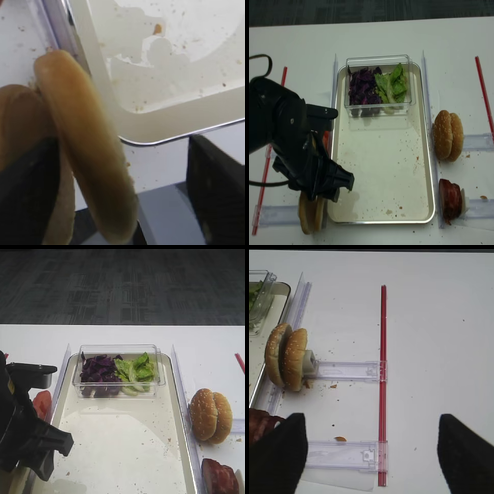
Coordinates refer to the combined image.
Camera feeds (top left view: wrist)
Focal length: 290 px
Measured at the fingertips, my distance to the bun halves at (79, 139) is 3 cm.
